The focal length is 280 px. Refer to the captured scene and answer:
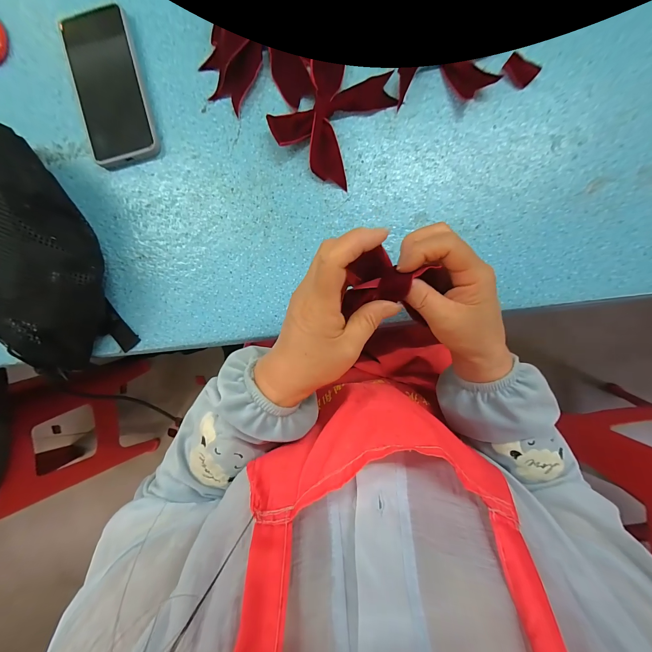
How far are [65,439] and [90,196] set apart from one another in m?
1.208

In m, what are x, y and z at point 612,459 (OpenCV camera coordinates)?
(0.699, 0.325, 0.689)

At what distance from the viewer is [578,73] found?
295 millimetres

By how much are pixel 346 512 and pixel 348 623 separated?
0.053 meters

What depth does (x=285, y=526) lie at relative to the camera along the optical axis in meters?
0.178

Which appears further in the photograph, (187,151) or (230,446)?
(187,151)

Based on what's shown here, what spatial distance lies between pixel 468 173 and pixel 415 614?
1.217ft

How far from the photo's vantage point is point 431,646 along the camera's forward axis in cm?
13.8

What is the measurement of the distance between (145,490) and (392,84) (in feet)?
1.615

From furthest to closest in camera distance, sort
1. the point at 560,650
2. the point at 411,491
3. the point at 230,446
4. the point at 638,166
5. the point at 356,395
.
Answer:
the point at 638,166
the point at 356,395
the point at 230,446
the point at 411,491
the point at 560,650

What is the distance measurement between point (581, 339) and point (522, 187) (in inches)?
46.38

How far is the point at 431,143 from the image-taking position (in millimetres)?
309

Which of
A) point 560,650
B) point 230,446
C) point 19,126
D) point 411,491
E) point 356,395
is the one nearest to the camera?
point 560,650

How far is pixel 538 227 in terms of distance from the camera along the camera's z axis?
304 mm

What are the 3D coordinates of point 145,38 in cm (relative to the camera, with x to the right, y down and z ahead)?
(-20.6, -32.8, 32.3)

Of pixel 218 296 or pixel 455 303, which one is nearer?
pixel 455 303

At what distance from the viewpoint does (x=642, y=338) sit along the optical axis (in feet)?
3.300

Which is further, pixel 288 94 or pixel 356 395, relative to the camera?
pixel 288 94

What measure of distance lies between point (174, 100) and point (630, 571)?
0.583 meters

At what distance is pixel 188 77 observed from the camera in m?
0.321

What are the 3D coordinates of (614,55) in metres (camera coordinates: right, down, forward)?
(0.298, -0.280, 0.292)

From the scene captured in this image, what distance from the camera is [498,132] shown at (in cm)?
30.4

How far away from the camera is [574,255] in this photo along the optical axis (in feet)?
0.991
